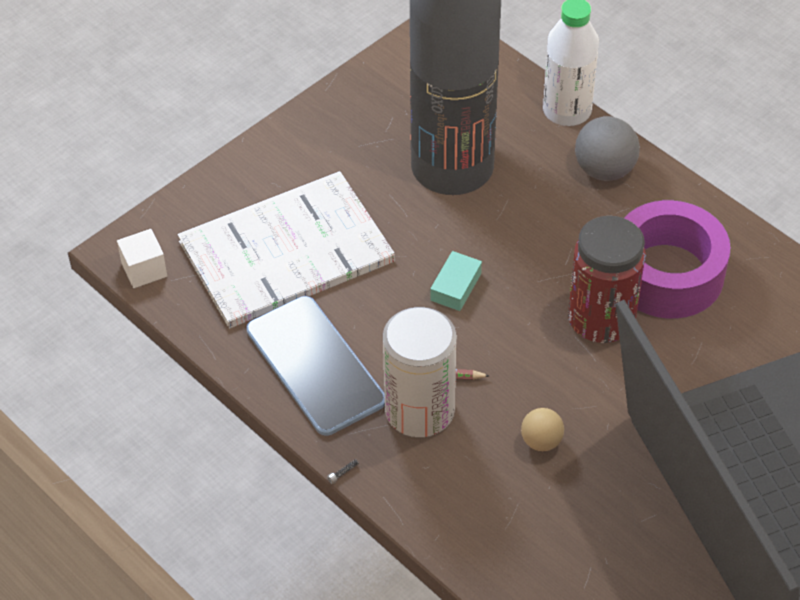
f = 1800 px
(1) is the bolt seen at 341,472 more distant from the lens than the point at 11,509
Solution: yes
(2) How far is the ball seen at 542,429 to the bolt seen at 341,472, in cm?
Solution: approx. 19 cm
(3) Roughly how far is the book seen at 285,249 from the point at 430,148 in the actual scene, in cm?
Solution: approx. 18 cm
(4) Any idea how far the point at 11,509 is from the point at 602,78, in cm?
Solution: approx. 180 cm
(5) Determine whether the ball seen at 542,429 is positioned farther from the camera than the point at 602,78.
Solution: no
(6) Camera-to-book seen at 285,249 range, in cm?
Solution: approx. 182 cm
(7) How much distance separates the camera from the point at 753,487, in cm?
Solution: approx. 164 cm
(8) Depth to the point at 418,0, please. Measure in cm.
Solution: approx. 170 cm
